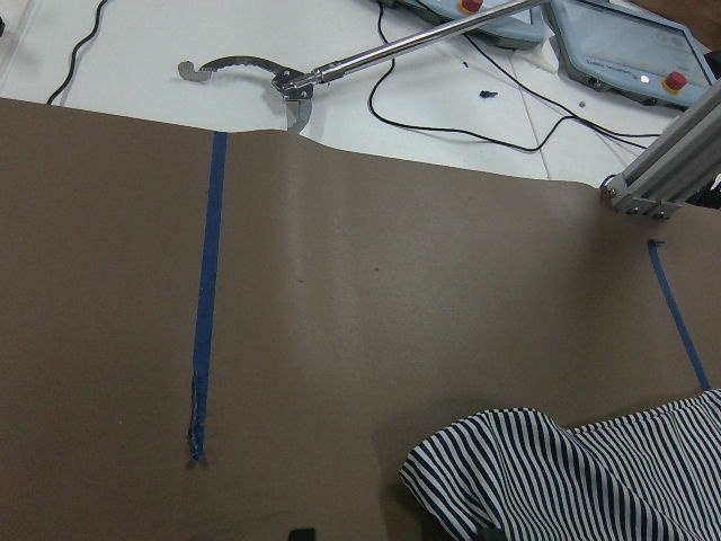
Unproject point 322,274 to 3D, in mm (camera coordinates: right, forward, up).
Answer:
(-28, 379, -1)

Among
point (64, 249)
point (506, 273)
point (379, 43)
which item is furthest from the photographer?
point (379, 43)

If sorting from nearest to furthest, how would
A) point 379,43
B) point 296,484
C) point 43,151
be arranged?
point 296,484 < point 43,151 < point 379,43

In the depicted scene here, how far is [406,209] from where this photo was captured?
43.3 cm

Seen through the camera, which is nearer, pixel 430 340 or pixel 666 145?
pixel 430 340

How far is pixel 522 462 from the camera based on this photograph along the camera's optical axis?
0.343 metres

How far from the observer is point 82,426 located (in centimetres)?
28.6

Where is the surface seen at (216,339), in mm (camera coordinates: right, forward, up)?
(-91, 332, -42)

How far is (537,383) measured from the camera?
38.7 centimetres

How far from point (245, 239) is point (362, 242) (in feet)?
0.290

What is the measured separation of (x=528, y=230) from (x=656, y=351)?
0.471ft

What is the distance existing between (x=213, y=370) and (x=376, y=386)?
0.347 feet

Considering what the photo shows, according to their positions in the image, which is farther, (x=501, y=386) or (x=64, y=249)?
(x=501, y=386)

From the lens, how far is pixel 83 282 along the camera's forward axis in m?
0.327

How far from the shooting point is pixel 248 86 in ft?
1.987

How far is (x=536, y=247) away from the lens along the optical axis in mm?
454

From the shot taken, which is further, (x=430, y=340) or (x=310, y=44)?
(x=310, y=44)

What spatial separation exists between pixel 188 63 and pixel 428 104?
0.299 meters

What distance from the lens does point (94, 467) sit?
27.7cm

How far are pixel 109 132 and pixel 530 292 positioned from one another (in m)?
0.348

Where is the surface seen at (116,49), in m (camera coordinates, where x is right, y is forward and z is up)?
(-0.271, 0.580, 0.249)

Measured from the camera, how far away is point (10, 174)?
0.349 metres

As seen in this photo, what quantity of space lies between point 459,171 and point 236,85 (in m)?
0.292
